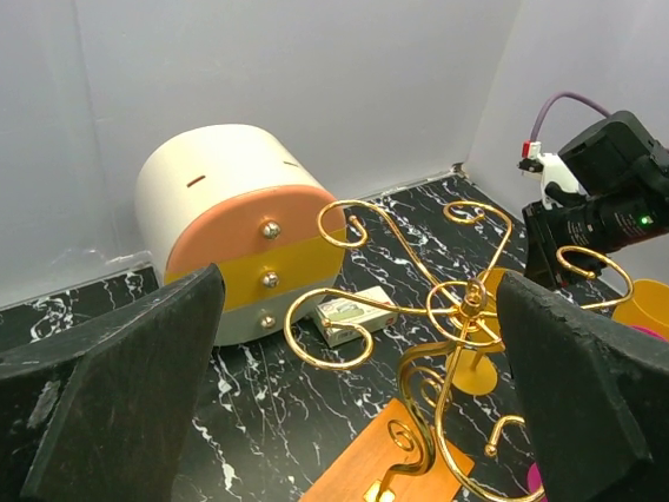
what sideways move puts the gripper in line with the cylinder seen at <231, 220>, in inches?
5.4in left
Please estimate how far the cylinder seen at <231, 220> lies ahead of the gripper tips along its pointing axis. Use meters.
0.227m
